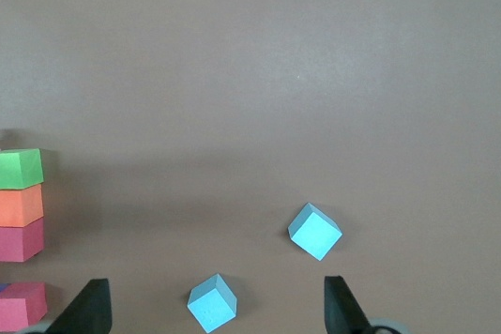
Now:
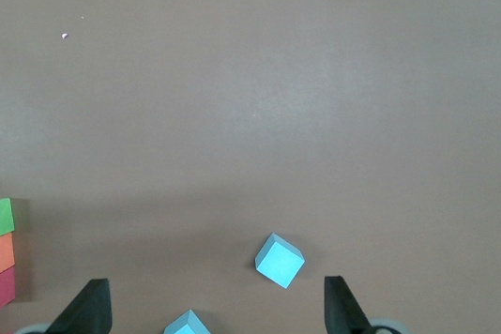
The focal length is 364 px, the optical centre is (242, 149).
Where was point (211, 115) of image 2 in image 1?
[252, 74]
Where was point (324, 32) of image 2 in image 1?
out of view
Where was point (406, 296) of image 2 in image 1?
[443, 278]
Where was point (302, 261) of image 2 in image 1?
[339, 234]
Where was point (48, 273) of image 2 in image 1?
[76, 227]
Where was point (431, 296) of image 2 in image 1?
[469, 280]
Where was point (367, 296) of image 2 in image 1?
[402, 274]
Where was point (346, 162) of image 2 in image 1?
[394, 134]
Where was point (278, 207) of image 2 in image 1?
[316, 176]
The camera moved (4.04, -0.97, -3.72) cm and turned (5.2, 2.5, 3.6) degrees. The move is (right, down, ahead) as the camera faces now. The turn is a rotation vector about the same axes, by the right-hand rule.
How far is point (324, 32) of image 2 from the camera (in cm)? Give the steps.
Same point in image 1: out of view, so can't triangulate
Depth by eye ≈ 64.9 cm
